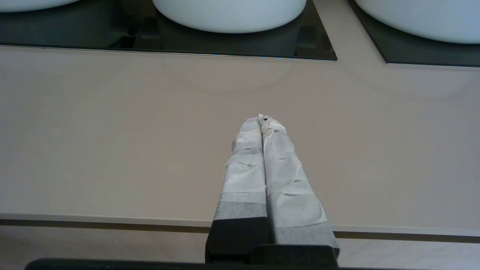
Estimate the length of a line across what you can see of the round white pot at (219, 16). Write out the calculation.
Physical size ≈ 22.4 cm
Edges: (166, 16), (296, 16)
Size in the image = 296 − 166 = 130 px
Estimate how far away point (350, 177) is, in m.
0.229
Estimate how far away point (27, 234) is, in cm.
19.0
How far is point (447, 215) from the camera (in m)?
0.207
